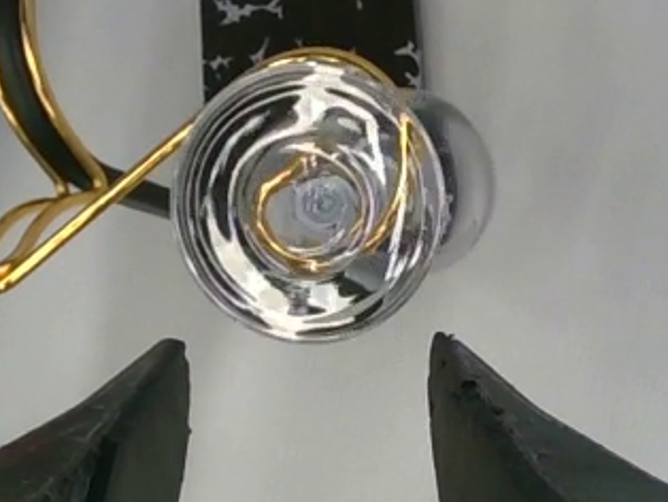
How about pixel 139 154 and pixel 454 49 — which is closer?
pixel 454 49

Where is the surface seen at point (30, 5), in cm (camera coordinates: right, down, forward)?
(-9.6, -7.8, 26.3)

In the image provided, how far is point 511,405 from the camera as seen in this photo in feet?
0.360

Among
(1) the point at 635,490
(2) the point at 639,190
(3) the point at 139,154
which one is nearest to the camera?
(1) the point at 635,490

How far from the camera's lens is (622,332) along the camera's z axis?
45.5 cm

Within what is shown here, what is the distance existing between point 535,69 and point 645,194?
0.095 meters

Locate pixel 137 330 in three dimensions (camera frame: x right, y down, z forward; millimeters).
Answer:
(-130, 53, 551)

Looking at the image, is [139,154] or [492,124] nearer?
[492,124]

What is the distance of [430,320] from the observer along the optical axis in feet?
1.604

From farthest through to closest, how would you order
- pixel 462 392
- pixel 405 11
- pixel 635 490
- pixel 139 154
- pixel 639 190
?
pixel 139 154 → pixel 405 11 → pixel 639 190 → pixel 462 392 → pixel 635 490

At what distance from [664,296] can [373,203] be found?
0.298 m

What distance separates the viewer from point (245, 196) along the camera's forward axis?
0.213m

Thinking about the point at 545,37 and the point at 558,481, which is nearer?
the point at 558,481

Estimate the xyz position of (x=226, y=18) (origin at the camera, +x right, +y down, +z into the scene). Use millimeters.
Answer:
(-68, -148, 527)

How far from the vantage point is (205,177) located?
0.213 meters

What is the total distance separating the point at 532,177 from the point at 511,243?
3.9 cm

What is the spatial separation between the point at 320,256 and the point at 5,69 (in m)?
0.128

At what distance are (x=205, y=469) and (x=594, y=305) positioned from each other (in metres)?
0.259

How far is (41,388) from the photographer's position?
1.877 feet

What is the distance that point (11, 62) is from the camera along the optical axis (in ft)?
0.858

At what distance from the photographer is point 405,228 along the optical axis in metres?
0.206

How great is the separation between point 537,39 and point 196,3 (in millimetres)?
225

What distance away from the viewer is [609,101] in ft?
1.527
